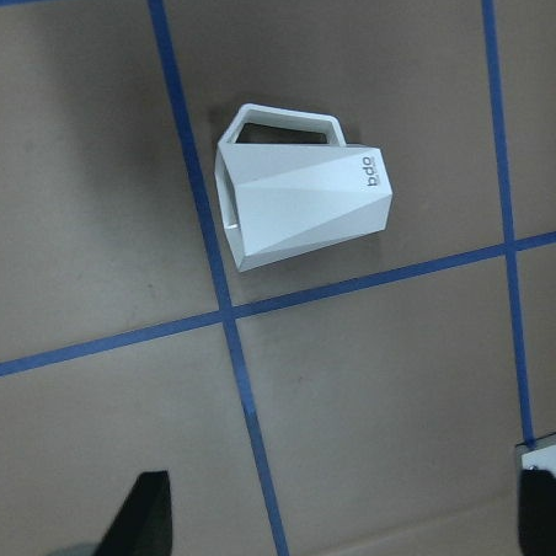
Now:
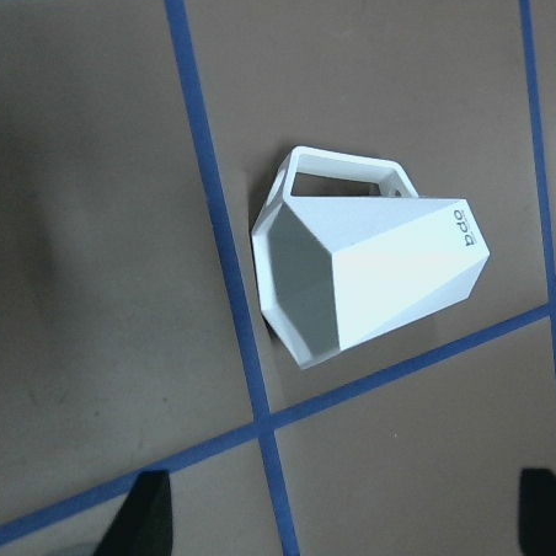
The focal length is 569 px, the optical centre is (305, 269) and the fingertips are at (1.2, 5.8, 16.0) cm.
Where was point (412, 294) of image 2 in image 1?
[310, 222]
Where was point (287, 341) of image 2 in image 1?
[233, 251]
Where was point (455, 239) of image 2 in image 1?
[359, 180]
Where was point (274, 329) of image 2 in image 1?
[228, 242]
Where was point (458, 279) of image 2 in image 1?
[361, 213]
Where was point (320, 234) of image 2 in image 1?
[232, 171]
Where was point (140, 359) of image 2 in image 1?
[131, 255]
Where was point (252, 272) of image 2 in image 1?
[216, 201]
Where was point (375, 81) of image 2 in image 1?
[327, 48]
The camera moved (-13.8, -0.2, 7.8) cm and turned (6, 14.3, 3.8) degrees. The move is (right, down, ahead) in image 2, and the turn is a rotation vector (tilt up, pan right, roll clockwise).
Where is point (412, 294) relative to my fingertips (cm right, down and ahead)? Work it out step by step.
Same point in image 1: (310, 222)
Lens distortion: small
Without the rotation = (310, 222) rotated by (-6, -14.3, -3.8) degrees = (164, 286)
Disparity in x = 164 - 412 = -248 px
Pixels from centre = 164 - 305 = -141 px
Depth = (focal length * move right - pixels from centre * move ahead) / disparity = (569 * (-13.8) - (-141) * 7.8) / (-248) = (-7852.2 - (-1099.8)) / (-248) = -6752.4 / (-248) = 27.2 cm
Right of the camera = (x - centre x) * depth / focal length = (412 - 305) * 27.2 / 569 = 5.1 cm
Down from the camera = (y - centre y) * depth / focal length = (294 - 269) * 27.2 / 569 = 1.2 cm
Offset = (right, down, depth) - fingertips = (5.1, 1.2, 27.2) - (1.2, 5.8, 16.0) = (3.9, -4.6, 11.2) cm
Between the fingers? no
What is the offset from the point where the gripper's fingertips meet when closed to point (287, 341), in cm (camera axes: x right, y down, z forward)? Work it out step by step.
Same point in image 1: (233, 251)
Lens distortion: small
Without the rotation = (233, 251) rotated by (-6, -14.3, -3.8) degrees = (81, 322)
Disparity in x = 81 - 287 = -206 px
Pixels from centre = 81 - 305 = -224 px
Depth = (focal length * move right - pixels from centre * move ahead) / disparity = (569 * (-13.8) - (-224) * 7.8) / (-206) = (-7852.2 - (-1747.2)) / (-206) = -6105 / (-206) = 29.6 cm
Right of the camera = (x - centre x) * depth / focal length = (287 - 305) * 29.6 / 569 = -0.9 cm
Down from the camera = (y - centre y) * depth / focal length = (341 - 269) * 29.6 / 569 = 3.7 cm
Offset = (right, down, depth) - fingertips = (-0.9, 3.7, 29.6) - (1.2, 5.8, 16.0) = (-2.1, -2.1, 13.6) cm
Between the fingers? no
